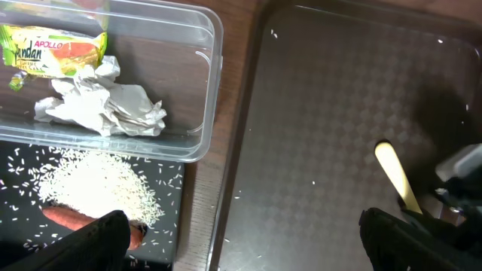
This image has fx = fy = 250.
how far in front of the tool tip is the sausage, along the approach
16.0 centimeters
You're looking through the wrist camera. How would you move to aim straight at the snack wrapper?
21.4 centimeters left and 3.5 centimeters up
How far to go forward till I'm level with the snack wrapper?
22.1 centimeters
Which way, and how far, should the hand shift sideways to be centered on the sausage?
21.2 centimeters left
